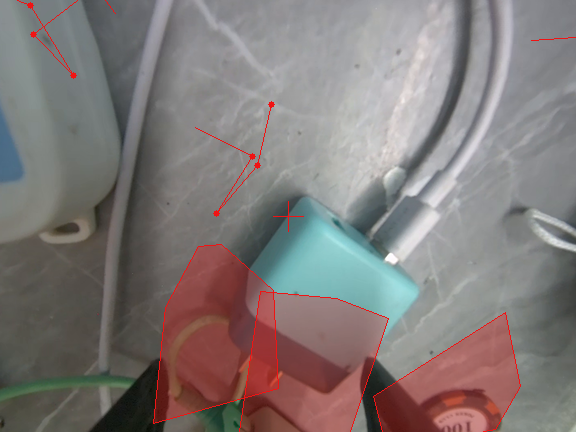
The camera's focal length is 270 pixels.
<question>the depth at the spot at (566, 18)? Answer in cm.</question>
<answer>8.2</answer>
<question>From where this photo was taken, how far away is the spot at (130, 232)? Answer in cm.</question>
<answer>9.4</answer>
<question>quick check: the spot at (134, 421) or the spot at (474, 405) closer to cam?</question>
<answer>spot at (134, 421)</answer>
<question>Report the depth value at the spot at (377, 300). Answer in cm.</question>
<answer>7.9</answer>
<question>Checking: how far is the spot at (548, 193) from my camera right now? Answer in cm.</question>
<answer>10.0</answer>
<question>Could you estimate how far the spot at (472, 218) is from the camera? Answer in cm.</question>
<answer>10.1</answer>
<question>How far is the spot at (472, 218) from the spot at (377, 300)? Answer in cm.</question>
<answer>5.0</answer>
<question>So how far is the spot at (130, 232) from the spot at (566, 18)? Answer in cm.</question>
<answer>14.5</answer>
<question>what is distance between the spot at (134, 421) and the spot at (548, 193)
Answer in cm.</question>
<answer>14.0</answer>
